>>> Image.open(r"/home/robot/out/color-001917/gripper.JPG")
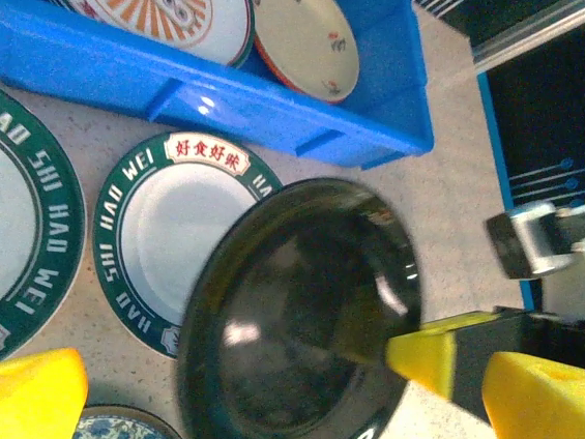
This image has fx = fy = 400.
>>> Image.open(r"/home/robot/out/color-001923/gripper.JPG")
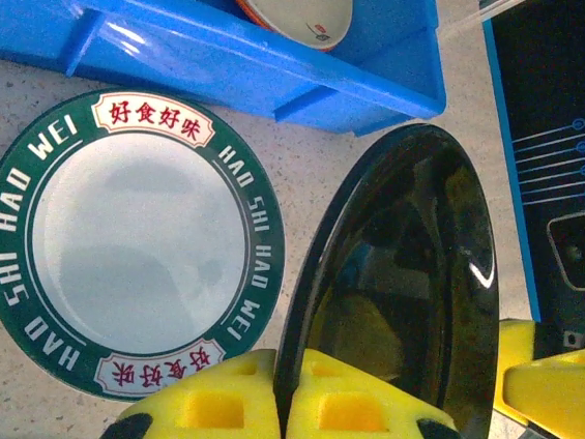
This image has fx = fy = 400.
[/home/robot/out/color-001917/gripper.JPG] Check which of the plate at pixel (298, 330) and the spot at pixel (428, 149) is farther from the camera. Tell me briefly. I'd go with the spot at pixel (428, 149).
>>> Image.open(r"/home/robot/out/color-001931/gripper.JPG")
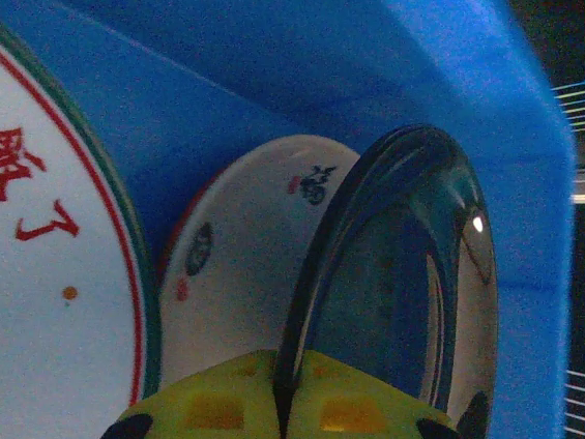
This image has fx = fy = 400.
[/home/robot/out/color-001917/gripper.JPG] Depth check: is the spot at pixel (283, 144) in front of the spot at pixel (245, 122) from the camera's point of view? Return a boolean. false
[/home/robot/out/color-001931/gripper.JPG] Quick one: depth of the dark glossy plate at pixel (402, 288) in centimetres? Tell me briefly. Somewhere near 15.4 cm.
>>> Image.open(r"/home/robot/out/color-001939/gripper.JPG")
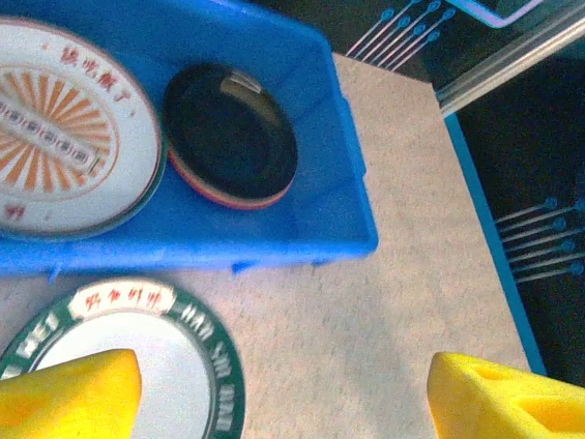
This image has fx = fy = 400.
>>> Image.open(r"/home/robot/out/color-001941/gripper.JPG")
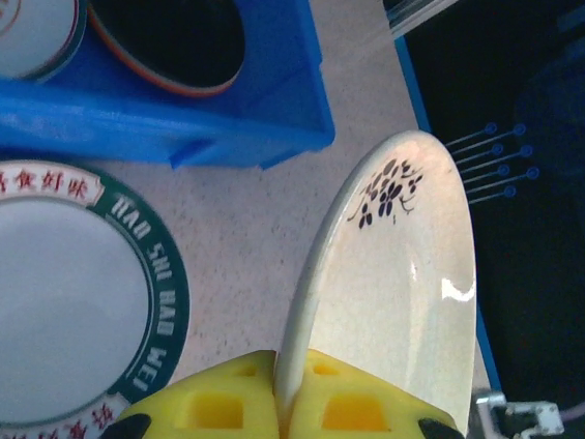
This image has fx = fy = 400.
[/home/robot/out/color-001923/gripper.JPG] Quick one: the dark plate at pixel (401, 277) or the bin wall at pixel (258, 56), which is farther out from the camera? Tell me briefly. It's the bin wall.
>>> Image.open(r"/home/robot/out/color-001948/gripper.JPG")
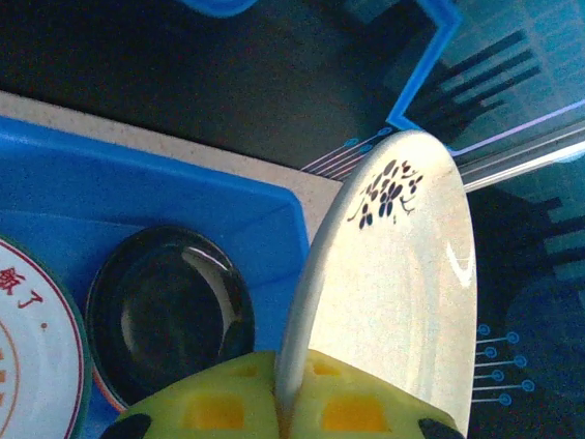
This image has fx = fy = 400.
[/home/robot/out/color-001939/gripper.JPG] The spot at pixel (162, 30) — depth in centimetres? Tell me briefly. The spot at pixel (162, 30) sits about 36.5 cm away.
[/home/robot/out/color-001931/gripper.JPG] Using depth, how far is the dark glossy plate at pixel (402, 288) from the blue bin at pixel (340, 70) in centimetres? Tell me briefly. That's roughly 8.2 cm.
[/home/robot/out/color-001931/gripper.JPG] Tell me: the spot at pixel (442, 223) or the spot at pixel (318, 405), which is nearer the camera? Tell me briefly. The spot at pixel (318, 405) is closer.
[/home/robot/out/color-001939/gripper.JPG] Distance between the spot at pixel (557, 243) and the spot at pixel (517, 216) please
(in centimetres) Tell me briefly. Roughly 7.6 cm in a straight line.
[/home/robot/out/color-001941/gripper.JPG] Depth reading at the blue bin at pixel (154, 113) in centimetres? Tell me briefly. About 21.8 cm from the camera.
